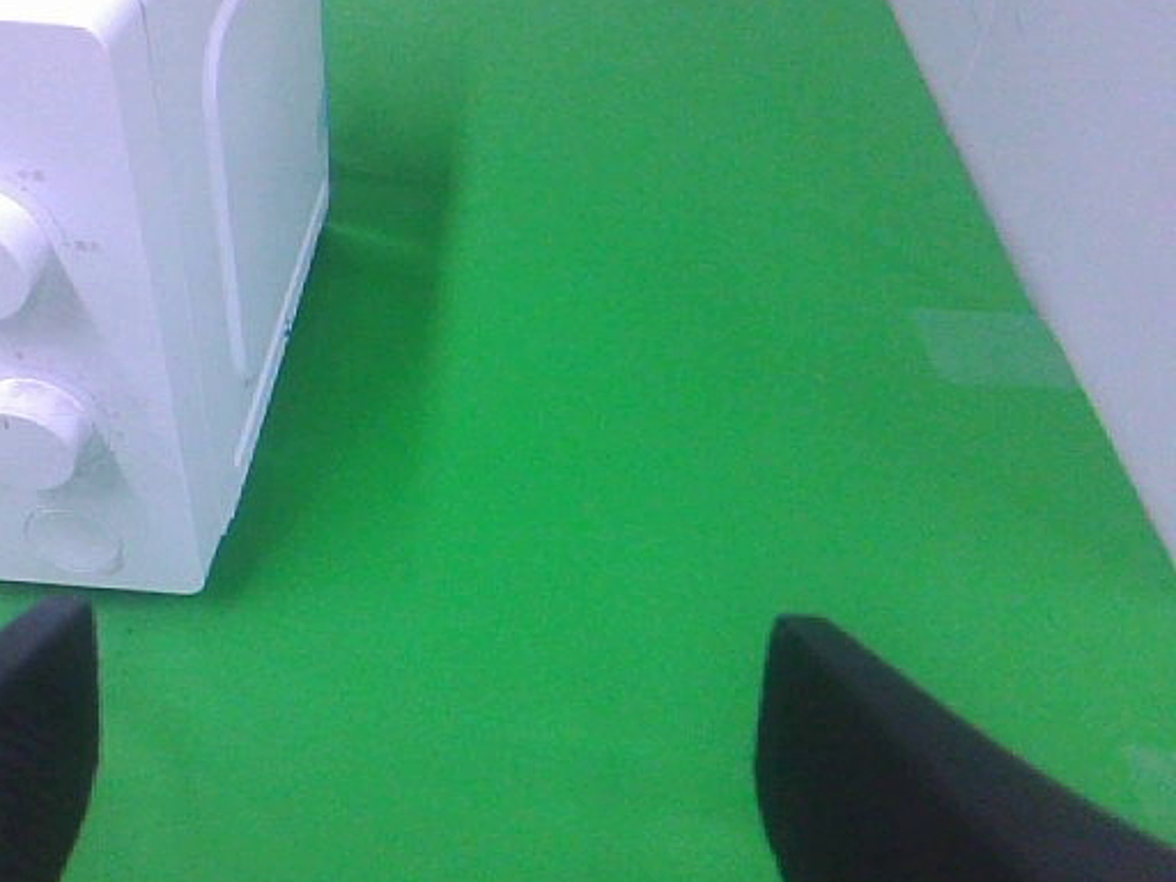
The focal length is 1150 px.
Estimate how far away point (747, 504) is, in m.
0.508
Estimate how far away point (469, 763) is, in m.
0.411
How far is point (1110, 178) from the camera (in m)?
0.565
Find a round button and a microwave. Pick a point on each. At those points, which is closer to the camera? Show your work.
Round button: pixel (31, 430), depth ≈ 36.1 cm
Microwave: pixel (19, 120), depth ≈ 30.5 cm
Depths: 30.5 < 36.1
Answer: microwave
